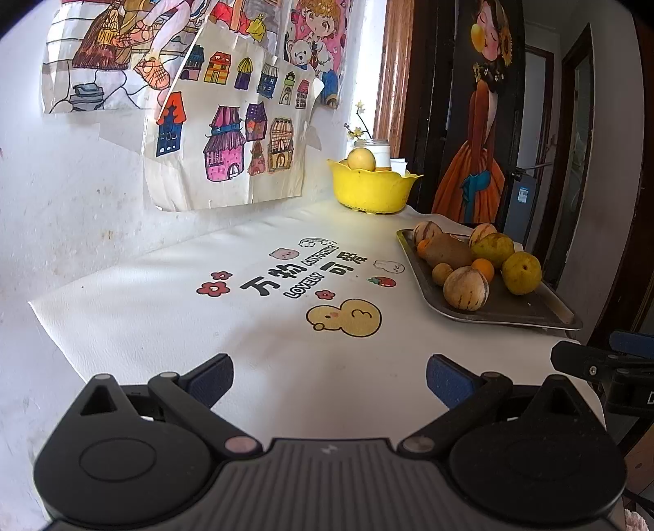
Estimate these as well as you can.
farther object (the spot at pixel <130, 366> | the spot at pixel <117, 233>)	the spot at pixel <117, 233>
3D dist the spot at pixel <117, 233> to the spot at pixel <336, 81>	577 millimeters
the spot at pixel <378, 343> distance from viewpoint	226 millimeters
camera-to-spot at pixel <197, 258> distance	327 millimeters
